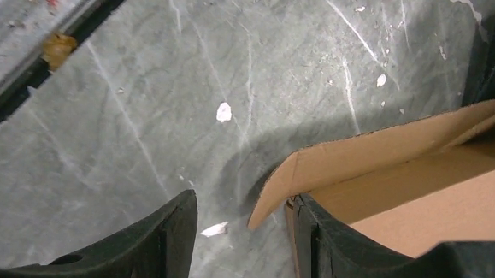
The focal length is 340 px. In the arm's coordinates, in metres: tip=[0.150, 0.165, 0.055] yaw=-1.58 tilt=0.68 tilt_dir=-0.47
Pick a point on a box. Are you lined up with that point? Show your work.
Box: pixel (421, 184)
Going straight down, the gripper lands at: (223, 162)
Error right in the image ≈ 0.109 m
Error up in the image ≈ -0.012 m
Image right, in the arm's axes = (cos(yaw), sin(yaw)) = (cos(-1.58), sin(-1.58)) = (-0.009, -1.000)
Image up, in the arm's axes = (-sin(yaw), cos(yaw)) = (1.000, -0.009)
Move = error right × image right + error up × image up = 0.109 × (-0.009, -1.000) + (-0.012) × (1.000, -0.009) = (-0.013, -0.109) m
Target = tip + move = (0.150, 0.165) + (-0.013, -0.109) = (0.137, 0.056) m
Length of the move = √((-0.013)² + (-0.109)²) = 0.110 m
Lined up (within 0.02 m)? 0.110 ≥ 0.02, so no
